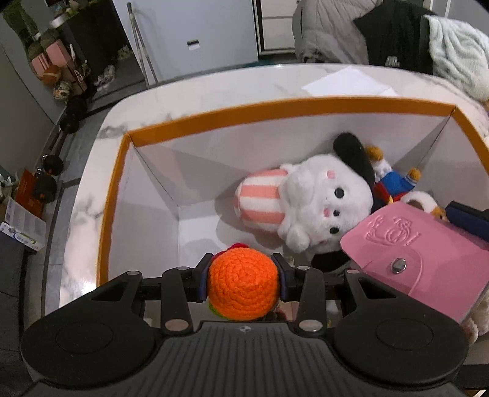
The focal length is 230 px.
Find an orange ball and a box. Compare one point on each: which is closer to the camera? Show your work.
Orange ball: pixel (243, 284), depth ≈ 9.9 cm
Box: pixel (274, 108), depth ≈ 14.5 cm
Compare the depths: 9.9 < 14.5
Closer to the camera: orange ball
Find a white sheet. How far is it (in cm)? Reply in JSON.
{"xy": [348, 80], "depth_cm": 32.6}
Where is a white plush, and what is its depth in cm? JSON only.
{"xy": [321, 198], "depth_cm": 15.3}
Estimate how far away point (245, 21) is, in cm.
123.5
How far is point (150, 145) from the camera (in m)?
0.157
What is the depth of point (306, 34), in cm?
60.5
